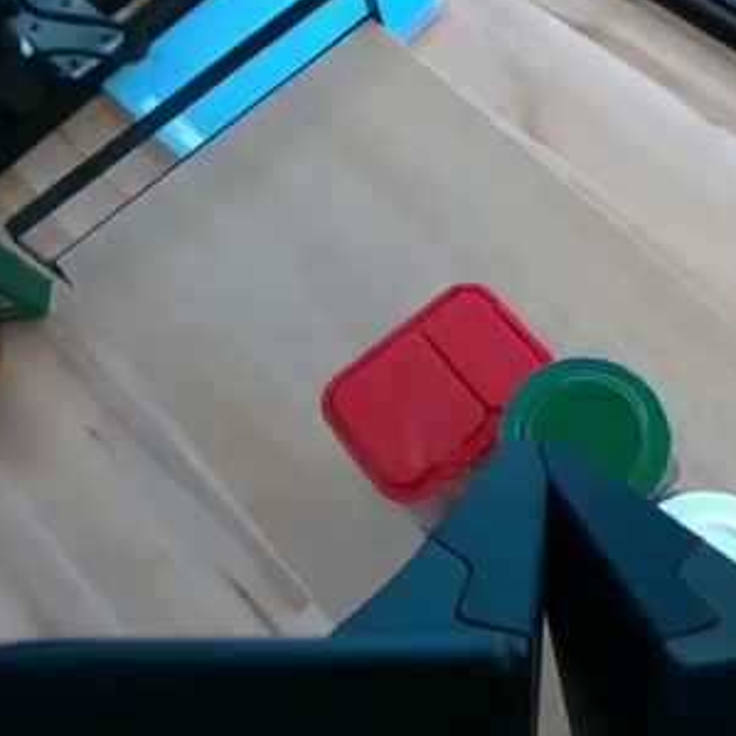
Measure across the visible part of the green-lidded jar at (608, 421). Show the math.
Physical size ≈ 4.2 cm
Opposite edges: (520, 384), (670, 447)
Size in the image = √((670 - 520)² + (447 - 384)²) = 163 px
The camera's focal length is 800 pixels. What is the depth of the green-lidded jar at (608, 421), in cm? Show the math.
Distance from the camera = focal length · physical size / size in the image = 800 · 4.2 / 163 = 20.6 cm
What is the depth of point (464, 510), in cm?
8.1
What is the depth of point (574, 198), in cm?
35.6
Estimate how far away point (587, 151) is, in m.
0.53
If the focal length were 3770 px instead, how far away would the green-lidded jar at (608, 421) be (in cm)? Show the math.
Distance from the camera = focal length · physical size / size in the image = 3770 · 4.2 / 163 = 97.1 cm
